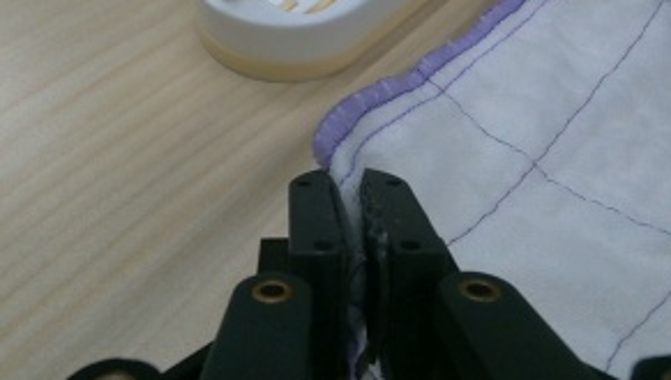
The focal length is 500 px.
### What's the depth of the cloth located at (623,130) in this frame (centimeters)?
About 16.2 centimeters.

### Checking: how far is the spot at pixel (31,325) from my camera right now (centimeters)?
About 12.3 centimeters.

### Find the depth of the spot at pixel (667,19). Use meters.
About 0.188 meters.

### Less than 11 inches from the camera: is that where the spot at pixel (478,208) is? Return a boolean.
True

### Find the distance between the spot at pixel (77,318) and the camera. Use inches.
About 4.9 inches.

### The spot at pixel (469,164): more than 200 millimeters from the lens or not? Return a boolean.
False

